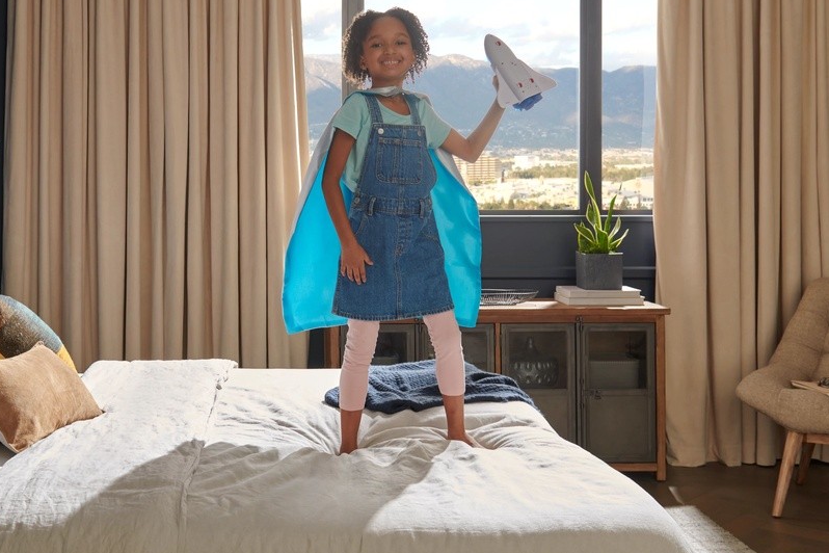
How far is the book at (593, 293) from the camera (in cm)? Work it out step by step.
Endpoints: (554, 292), (640, 292)
True size: about 33.9 cm
Size in pixels = 640 - 554 = 86 px
Focal length: about 1000 px
Distance = focal length * true size / size in pixels = 1000 * 33.9 / 86 = 394.2 cm
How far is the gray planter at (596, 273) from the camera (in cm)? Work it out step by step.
Endpoints: (575, 271), (623, 271)
True size: about 18.9 cm
Size in pixels = 623 - 575 = 48 px
Distance = focal length * true size / size in pixels = 1000 * 18.9 / 48 = 393.8 cm
